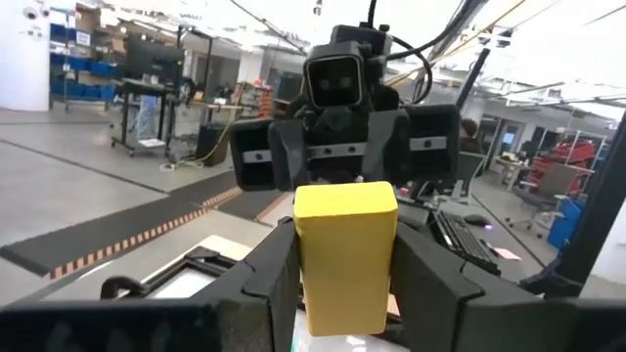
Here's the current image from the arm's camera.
The depth of point (493, 185) is five hundred thirty-three centimetres.
The camera sees point (421, 315) at a depth of eight centimetres.
The picture puts point (230, 16) at a depth of five hundred eight centimetres.
Point (444, 269) has a depth from the camera of seven centimetres.
Of point (104, 228) and point (23, 66), the one sitting further away is point (23, 66).
The vector from point (421, 315) to point (23, 66) has a length of six hundred fifteen centimetres.
